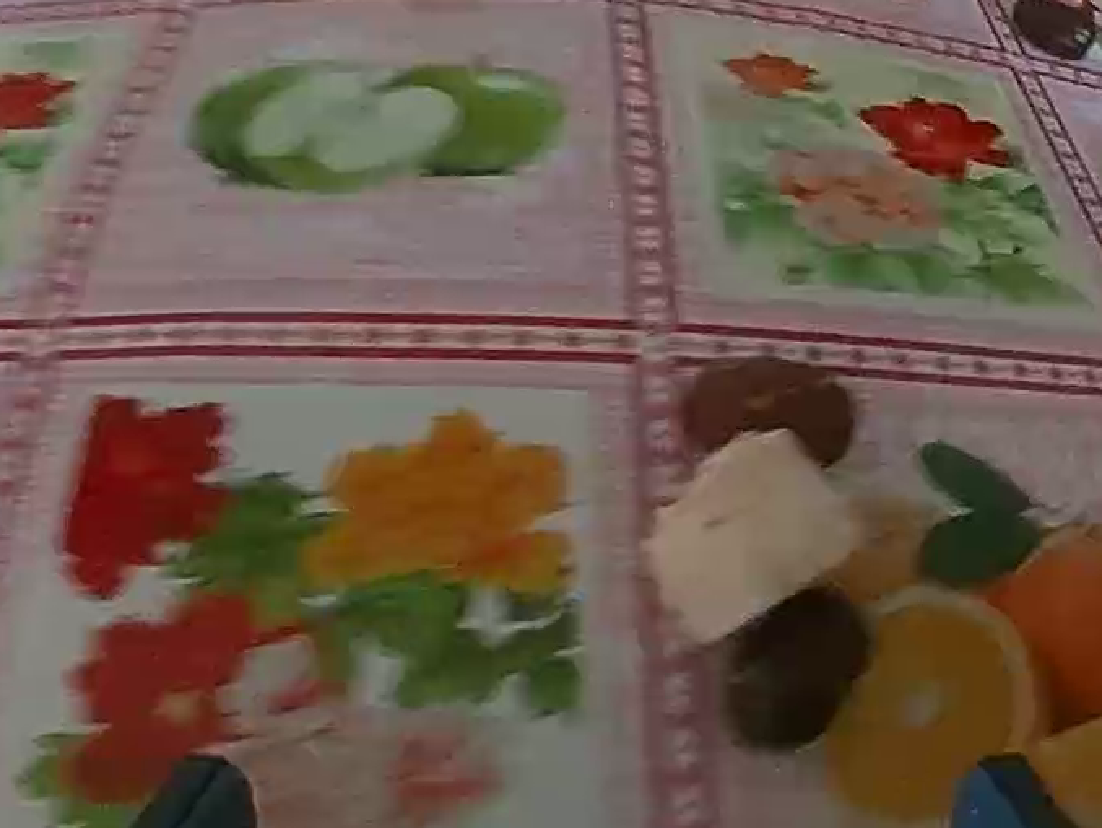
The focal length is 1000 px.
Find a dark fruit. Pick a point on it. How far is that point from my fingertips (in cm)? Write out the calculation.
Where the fingertips would meet: at (597, 752), depth: about 13.1 cm
Dark fruit: at (797, 661), depth: about 14.5 cm
Ahead = object depth - fingertip depth = 14.5 - 13.1 = 1.4 cm
Right of the fingertips: about 3.0 cm
Down from the fingertips: about -1.0 cm
Distance = sqrt(ahead^2 + right^2 + down^2) = sqrt(1.4^2 + 3.0^2 + (-1.0)^2) = 3.5 cm
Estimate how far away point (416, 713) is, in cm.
14.7
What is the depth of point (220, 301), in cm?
18.2
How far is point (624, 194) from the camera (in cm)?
20.7
